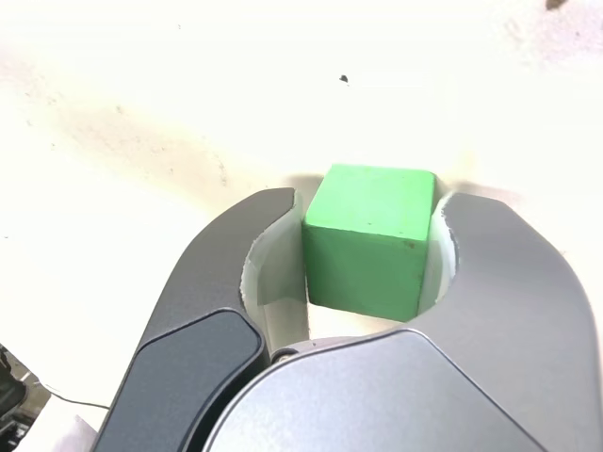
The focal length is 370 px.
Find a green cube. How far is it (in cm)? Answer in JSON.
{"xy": [369, 212], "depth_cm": 11.5}
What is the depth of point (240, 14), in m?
0.123
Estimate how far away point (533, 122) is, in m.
0.115
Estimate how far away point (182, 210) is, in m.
0.195
